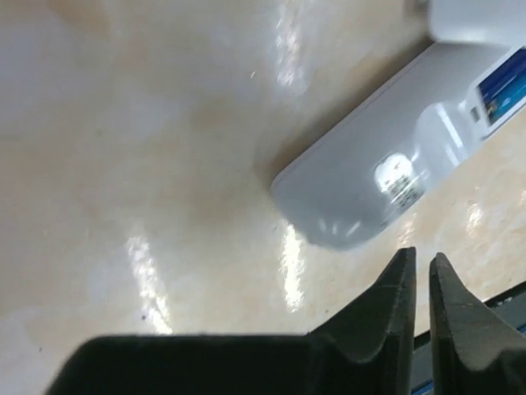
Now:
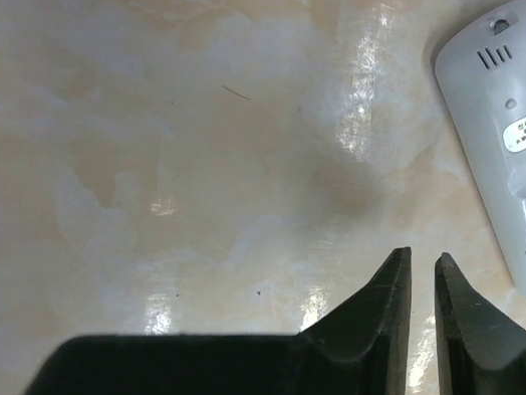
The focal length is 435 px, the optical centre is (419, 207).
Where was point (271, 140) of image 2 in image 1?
[76, 173]
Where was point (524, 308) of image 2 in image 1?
[457, 241]
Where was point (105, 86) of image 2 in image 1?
out of view
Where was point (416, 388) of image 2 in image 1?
hidden
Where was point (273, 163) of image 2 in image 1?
[93, 196]
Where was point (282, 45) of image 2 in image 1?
[28, 59]
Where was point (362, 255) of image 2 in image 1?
[254, 250]
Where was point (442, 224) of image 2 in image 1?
hidden
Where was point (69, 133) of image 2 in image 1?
out of view
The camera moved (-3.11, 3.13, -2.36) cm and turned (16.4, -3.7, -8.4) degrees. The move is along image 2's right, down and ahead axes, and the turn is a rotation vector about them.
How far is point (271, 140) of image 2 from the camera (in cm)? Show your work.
In image 1: (76, 173)
Lens distortion: small
Without the rotation = (76, 173) rotated by (-16.4, 3.7, 8.4) degrees = (118, 251)
Shift in x = 118 − 271 = -153 px
Pixels from centre = 118 − 419 = -301 px
Depth = (focal length × move right − pixels from centre × move ahead) ÷ shift = (435 × (-3.11) − (-301) × (-2.36)) ÷ (-153) = (-1352.85 − 710.36) ÷ (-153) = -2063.21 ÷ (-153) = 13.5 cm
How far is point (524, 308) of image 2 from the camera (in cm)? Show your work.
In image 1: (457, 241)
Lens distortion: small
Without the rotation = (457, 241) rotated by (-16.4, 3.7, 8.4) degrees = (474, 381)
Shift in y = 381 − 308 = 73 px
Pixels from centre = 381 − 207 = 174 px
Depth = (focal length × move down − pixels from centre × move ahead) ÷ shift = (435 × 3.13 − 174 × (-2.36)) ÷ 73 = (1361.55 − (-410.64)) ÷ 73 = 1772.19 ÷ 73 = 24.3 cm
